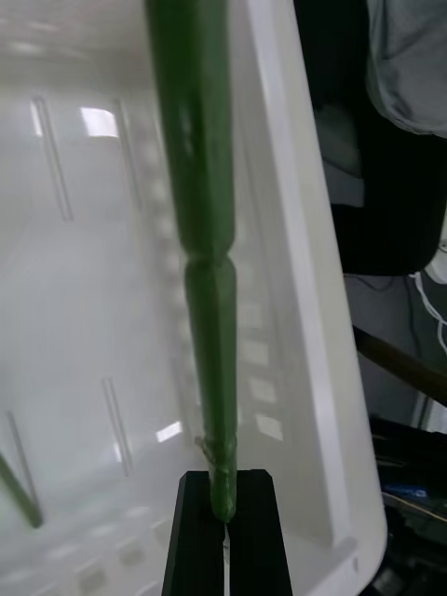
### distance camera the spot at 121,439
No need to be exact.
24 centimetres

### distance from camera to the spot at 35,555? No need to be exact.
22 centimetres

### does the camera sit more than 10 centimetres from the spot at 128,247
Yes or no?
Yes

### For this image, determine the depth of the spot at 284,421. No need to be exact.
22 centimetres

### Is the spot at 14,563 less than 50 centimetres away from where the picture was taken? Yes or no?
Yes

